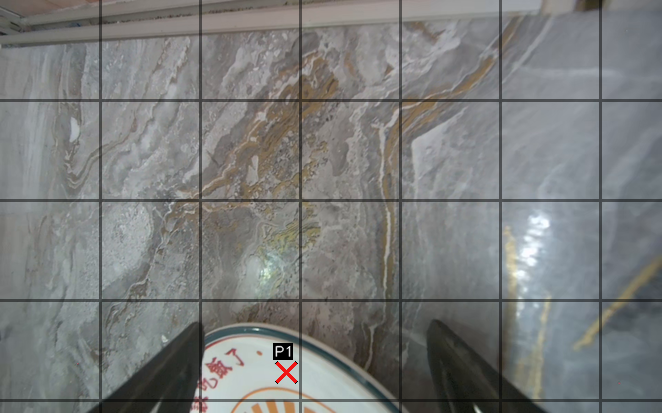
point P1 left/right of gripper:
left
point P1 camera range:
11.3 cm
